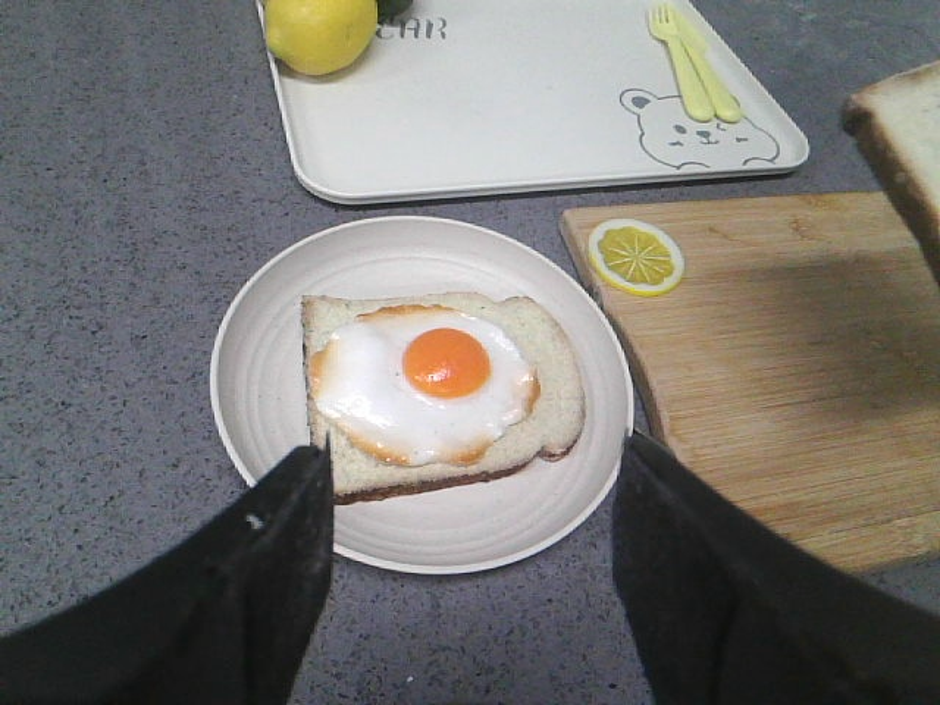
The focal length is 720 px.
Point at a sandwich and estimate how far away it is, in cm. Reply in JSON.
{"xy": [434, 385], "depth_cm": 33.4}
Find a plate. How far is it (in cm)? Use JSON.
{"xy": [265, 367], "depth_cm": 34.7}
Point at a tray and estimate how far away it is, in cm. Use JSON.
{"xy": [516, 102], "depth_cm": 52.6}
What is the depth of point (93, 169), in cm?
41.7
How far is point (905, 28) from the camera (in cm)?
71.1
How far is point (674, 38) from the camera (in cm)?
61.1
